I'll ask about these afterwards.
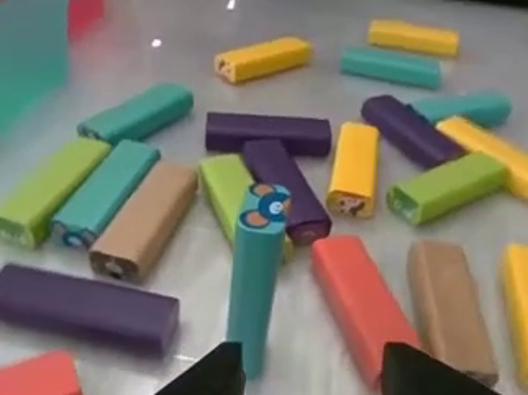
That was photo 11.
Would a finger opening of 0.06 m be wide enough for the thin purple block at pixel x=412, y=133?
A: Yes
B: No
A
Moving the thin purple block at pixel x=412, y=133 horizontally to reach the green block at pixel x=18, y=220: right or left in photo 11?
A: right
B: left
B
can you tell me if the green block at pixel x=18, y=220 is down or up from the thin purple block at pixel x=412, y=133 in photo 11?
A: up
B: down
B
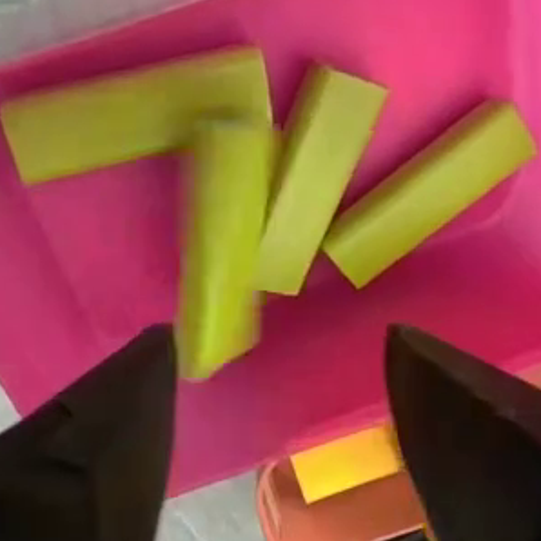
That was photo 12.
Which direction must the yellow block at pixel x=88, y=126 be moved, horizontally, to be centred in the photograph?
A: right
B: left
A
